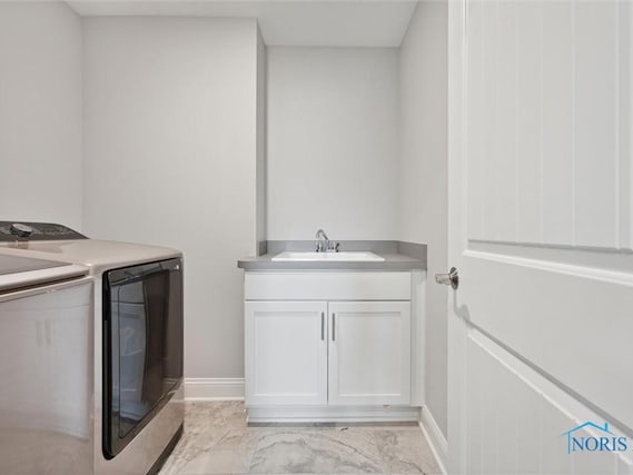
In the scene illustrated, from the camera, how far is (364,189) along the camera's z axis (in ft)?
8.90

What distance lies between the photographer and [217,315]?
2.45 m

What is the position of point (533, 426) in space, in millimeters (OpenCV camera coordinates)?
(355, 309, 616)

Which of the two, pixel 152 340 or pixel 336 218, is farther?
pixel 336 218

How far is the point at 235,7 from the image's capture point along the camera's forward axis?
7.52 feet

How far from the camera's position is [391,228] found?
272 cm

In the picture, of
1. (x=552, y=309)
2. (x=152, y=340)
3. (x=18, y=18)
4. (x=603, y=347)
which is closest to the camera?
(x=603, y=347)

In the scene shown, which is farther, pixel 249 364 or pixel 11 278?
pixel 249 364

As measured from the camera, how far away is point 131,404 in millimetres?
1408

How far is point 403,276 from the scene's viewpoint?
2.04 metres

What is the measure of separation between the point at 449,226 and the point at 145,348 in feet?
4.05

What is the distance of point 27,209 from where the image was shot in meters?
2.01

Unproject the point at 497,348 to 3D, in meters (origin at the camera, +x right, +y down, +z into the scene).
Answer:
(0.36, 0.22, 0.76)

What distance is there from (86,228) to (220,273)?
34.8 inches

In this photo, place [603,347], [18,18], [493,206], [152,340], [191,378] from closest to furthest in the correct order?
[603,347] < [493,206] < [152,340] < [18,18] < [191,378]

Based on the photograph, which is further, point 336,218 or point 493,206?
point 336,218

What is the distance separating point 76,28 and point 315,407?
2.65 m

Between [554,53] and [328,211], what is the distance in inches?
85.9

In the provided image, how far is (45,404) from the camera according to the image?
0.98 metres

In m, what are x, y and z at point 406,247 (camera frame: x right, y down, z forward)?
(0.57, 0.06, 2.42)

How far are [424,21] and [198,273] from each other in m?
1.94

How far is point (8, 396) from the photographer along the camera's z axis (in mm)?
858

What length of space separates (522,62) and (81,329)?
1.28m
